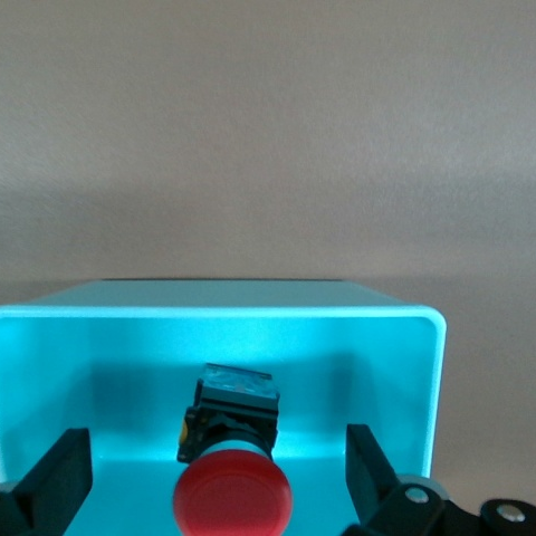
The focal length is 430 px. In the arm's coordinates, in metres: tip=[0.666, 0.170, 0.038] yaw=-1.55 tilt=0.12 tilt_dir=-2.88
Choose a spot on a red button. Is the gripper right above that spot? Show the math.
Red button: pixel (233, 491)
Where the gripper would land: (220, 436)
Error right in the picture: about 0.005 m
Error up in the picture: about 0.002 m
Picture right, in the arm's axes = (cos(yaw), sin(yaw)) = (cos(-1.55), sin(-1.55)) = (0.021, -1.000)
Picture up, in the arm's axes = (-sin(yaw), cos(yaw)) = (1.000, 0.021)
Move = error right * picture right + error up * picture up = 0.005 * (0.021, -1.000) + 0.002 * (1.000, 0.021) = (0.002, -0.005) m
New position = tip + move = (0.666, 0.170) + (0.002, -0.005) = (0.668, 0.165) m
Distance to move = sqrt(0.002^2 + (-0.005)^2) = 0.005 m
Lined up (within 0.02 m)? 0.005 < 0.02, so yes
